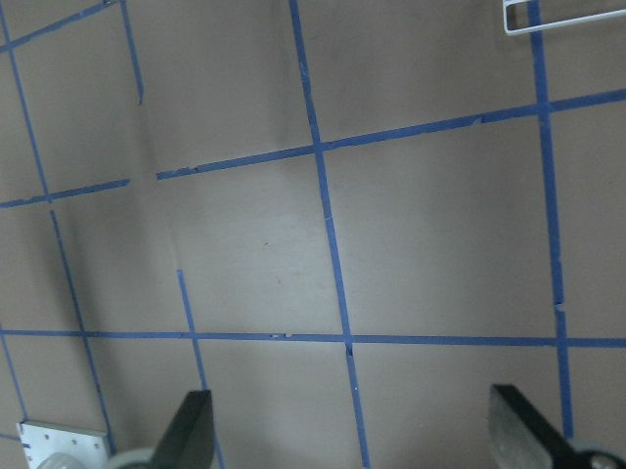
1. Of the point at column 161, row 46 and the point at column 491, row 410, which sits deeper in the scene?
The point at column 161, row 46.
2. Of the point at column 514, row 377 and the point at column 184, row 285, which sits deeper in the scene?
The point at column 184, row 285.
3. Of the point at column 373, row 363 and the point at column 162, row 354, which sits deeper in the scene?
The point at column 162, row 354.
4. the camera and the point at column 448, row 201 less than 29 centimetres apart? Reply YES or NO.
NO.
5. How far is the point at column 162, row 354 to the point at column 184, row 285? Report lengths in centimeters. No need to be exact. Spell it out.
Thirteen centimetres.
